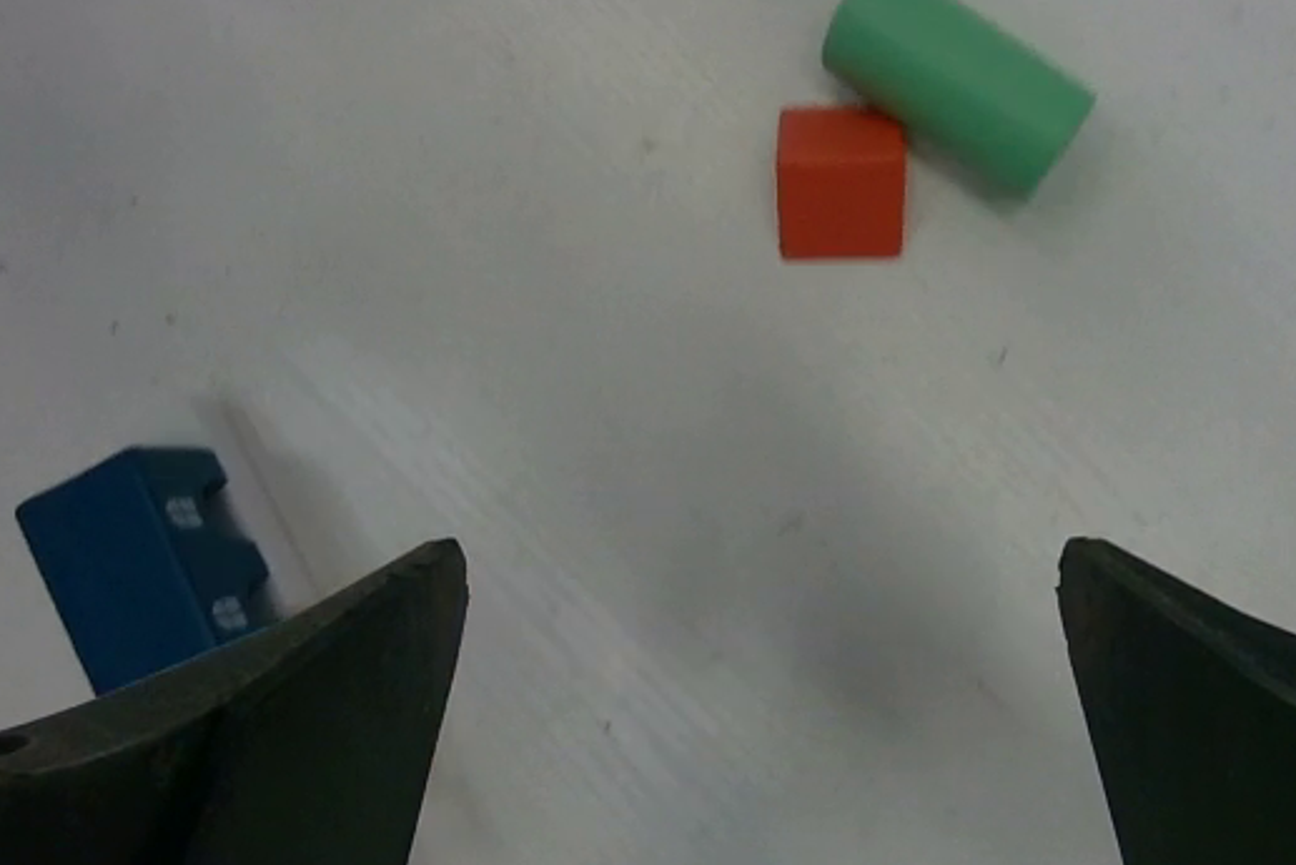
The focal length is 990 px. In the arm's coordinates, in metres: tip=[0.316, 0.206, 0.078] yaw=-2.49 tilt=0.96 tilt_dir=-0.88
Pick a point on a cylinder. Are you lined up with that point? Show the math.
Cylinder: pixel (958, 76)
Where the gripper would land if lowered vertically: (797, 526)
Error right in the image ~ 0.037 m
Error up in the image ~ 0.099 m
Image right, in the arm's axes = (cos(yaw), sin(yaw)) = (cos(-2.49), sin(-2.49)) = (-0.795, -0.606)
Image up, in the arm's axes = (-sin(yaw), cos(yaw)) = (0.606, -0.795)
Move = error right * image right + error up * image up = 0.037 * (-0.795, -0.606) + 0.099 * (0.606, -0.795) = (0.031, -0.101) m
Goal = tip + move = (0.316, 0.206) + (0.031, -0.101) = (0.347, 0.105) m
Length of the move = sqrt(0.031**2 + (-0.101)**2) = 0.106 m
Lined up (within 0.02 m)? 0.106 >= 0.02, so no
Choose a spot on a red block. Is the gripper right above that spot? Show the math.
Red block: pixel (843, 181)
Where the gripper would land if lowered vertically: (797, 526)
Error right in the image ~ 0.012 m
Error up in the image ~ 0.078 m
Image right, in the arm's axes = (cos(yaw), sin(yaw)) = (cos(-2.49), sin(-2.49)) = (-0.795, -0.606)
Image up, in the arm's axes = (-sin(yaw), cos(yaw)) = (0.606, -0.795)
Move = error right * image right + error up * image up = 0.012 * (-0.795, -0.606) + 0.078 * (0.606, -0.795) = (0.038, -0.069) m
Goal = tip + move = (0.316, 0.206) + (0.038, -0.069) = (0.354, 0.137) m
Length of the move = sqrt(0.038**2 + (-0.069)**2) = 0.079 m
Lined up (within 0.02 m)? 0.079 >= 0.02, so no
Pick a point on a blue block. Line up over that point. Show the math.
Blue block: pixel (144, 562)
Where the gripper would land if lowered vertically: (797, 526)
Error right in the image ~ -0.135 m
Error up in the image ~ -0.007 m
Image right, in the arm's axes = (cos(yaw), sin(yaw)) = (cos(-2.49), sin(-2.49)) = (-0.795, -0.606)
Image up, in the arm's axes = (-sin(yaw), cos(yaw)) = (0.606, -0.795)
Move = error right * image right + error up * image up = -0.135 * (-0.795, -0.606) + (-0.007) * (0.606, -0.795) = (0.103, 0.087) m
Goal = tip + move = (0.316, 0.206) + (0.103, 0.087) = (0.419, 0.293) m
Length of the move = sqrt(0.103**2 + 0.087**2) = 0.135 m
Lined up before the move (within 0.02 m)? 0.135 >= 0.02, so no
